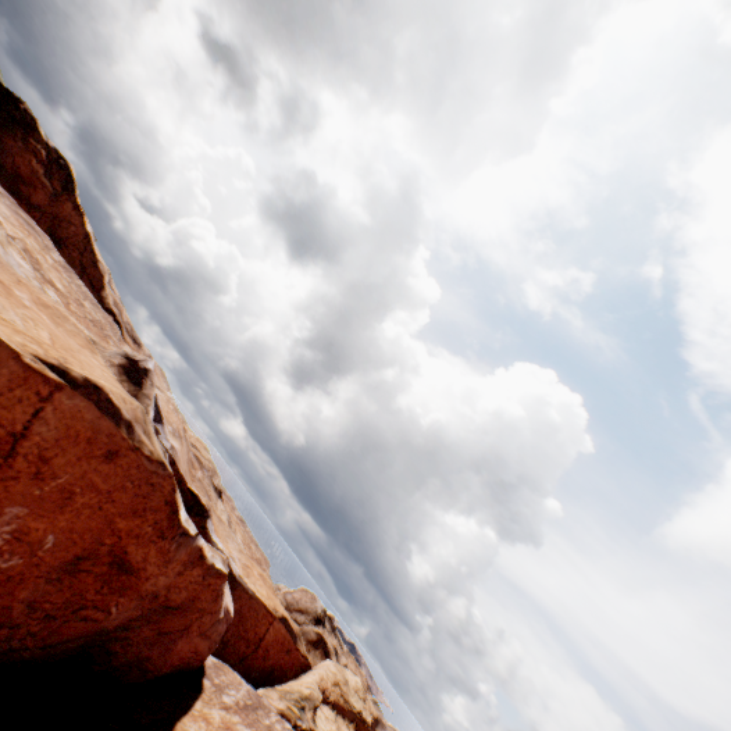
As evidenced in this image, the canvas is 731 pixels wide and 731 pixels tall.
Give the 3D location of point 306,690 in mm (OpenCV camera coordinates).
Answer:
(-4338, 22781, 32712)

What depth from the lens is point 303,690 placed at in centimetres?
3255

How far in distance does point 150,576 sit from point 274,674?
25.9m

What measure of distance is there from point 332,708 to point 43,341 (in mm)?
37156

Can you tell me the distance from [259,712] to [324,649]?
2924 centimetres

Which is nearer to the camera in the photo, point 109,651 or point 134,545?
point 134,545

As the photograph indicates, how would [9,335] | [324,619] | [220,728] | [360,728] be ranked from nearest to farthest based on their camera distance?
1. [9,335]
2. [220,728]
3. [360,728]
4. [324,619]

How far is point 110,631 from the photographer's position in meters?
17.5

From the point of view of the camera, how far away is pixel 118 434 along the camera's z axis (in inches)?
454

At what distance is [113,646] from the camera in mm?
18743

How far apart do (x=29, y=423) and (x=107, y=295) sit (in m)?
50.2

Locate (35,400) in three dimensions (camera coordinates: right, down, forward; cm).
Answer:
(-732, 76, 946)

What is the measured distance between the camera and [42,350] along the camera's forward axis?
9.98m

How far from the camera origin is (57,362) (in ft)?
32.8

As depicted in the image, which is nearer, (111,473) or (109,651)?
(111,473)

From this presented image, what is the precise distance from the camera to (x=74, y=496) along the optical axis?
1126cm

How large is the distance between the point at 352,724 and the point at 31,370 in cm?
4042

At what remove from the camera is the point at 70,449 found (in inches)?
415

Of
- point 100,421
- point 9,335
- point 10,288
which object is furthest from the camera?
point 10,288

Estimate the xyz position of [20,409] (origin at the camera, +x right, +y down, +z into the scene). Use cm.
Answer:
(-754, 93, 932)

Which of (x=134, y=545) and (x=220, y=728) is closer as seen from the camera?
(x=134, y=545)

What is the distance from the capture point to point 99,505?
12037 millimetres

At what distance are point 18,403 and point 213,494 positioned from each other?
39.9 m
